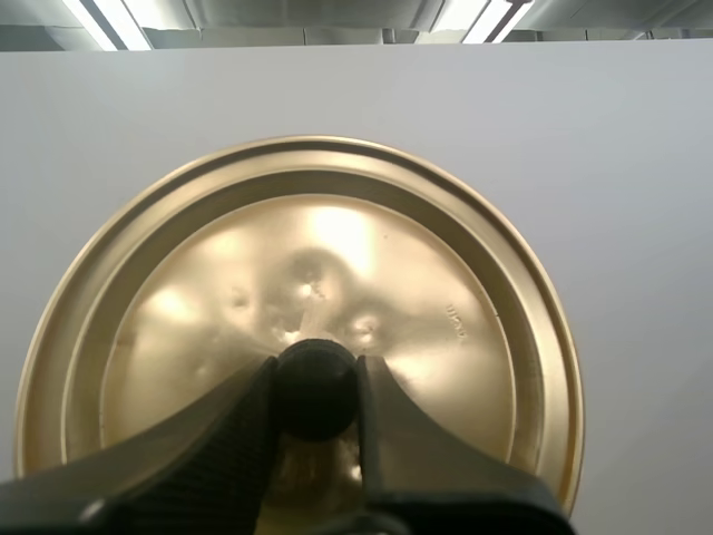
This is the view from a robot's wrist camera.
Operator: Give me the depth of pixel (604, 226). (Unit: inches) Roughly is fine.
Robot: 18 in
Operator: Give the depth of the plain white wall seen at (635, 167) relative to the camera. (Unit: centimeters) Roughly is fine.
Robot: 45 cm
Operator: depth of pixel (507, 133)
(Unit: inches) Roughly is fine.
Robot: 17 in
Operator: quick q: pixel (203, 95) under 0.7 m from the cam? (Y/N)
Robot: Y
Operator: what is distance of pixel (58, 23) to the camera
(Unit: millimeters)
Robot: 2544 mm
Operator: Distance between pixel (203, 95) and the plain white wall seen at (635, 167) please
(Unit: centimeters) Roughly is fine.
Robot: 44 cm
